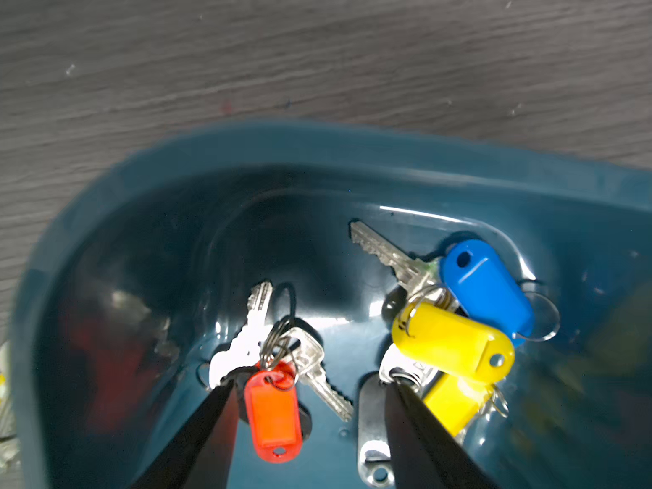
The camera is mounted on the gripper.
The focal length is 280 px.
Question: If a flashlight at the yellow tag near 440,338 were aimed straight at the red tag near 272,405, which way across the photo would its beam point, left or right?
Answer: Left

Question: Looking at a transparency of this image from the side where it reads correctly, is the yellow tag near 440,338 to the right or left?
Answer: Right

Question: Which way do you tap the red tag near 272,405, left or right in this view, to open the gap between it and the blue tag near 490,296?
Answer: Left

Question: If you number the objects in this photo along a horizontal line so that the blue tag near 490,296 gets a larger number than the silver key near 308,356, do you start counting from the right or left?
Answer: Left

